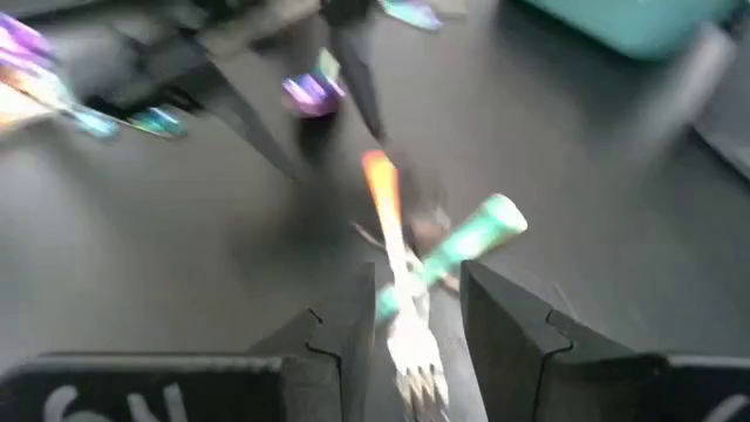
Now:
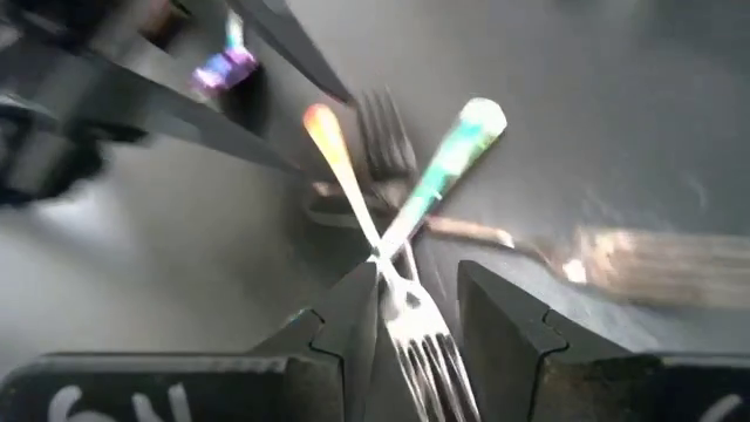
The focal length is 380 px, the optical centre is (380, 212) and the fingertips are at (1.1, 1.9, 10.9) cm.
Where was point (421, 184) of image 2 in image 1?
[441, 245]
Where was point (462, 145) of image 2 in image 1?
[481, 229]
